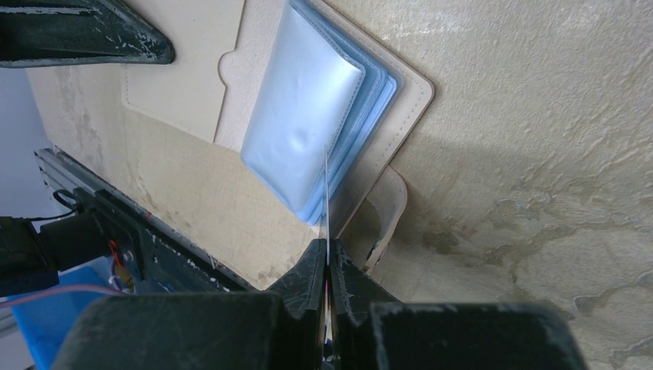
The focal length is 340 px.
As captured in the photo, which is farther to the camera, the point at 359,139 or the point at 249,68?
the point at 249,68

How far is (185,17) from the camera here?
19.5 cm

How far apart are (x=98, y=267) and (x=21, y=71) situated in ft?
1.153

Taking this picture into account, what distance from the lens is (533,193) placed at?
0.117m

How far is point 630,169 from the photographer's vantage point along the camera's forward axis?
0.099m

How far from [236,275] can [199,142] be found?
4.42 inches

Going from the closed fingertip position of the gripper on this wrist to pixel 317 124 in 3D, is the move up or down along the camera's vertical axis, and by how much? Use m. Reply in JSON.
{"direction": "up", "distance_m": 0.055}

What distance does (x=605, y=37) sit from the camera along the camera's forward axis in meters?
0.093

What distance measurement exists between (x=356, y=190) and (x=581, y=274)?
93mm

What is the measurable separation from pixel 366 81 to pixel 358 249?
86mm

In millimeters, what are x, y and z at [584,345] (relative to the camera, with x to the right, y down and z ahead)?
(93, 57, 122)

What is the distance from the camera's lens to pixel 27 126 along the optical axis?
0.575 metres

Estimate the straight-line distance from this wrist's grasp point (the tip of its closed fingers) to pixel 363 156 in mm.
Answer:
44

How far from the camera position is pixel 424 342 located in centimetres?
3.1

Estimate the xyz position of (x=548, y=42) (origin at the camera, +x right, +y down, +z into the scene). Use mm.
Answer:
(66, -45, 102)

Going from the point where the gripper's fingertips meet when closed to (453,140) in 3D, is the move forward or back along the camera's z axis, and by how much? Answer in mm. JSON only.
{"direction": "back", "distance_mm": 19}

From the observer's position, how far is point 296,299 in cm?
7.8

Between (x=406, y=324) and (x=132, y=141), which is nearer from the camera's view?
(x=406, y=324)

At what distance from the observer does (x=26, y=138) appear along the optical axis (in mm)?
578

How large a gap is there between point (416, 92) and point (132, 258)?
1.321ft

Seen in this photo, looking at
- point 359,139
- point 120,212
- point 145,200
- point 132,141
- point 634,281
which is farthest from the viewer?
point 120,212

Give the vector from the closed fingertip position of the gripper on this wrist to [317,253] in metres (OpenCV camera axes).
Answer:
(-0.003, -0.004, -0.031)

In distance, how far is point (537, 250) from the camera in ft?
0.400

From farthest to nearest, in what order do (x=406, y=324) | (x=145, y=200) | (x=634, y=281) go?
1. (x=145, y=200)
2. (x=634, y=281)
3. (x=406, y=324)

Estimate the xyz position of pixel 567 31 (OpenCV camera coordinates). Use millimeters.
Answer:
(70, -47, 98)

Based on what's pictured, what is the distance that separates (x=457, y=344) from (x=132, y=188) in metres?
0.413

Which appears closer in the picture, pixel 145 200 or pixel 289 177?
pixel 289 177
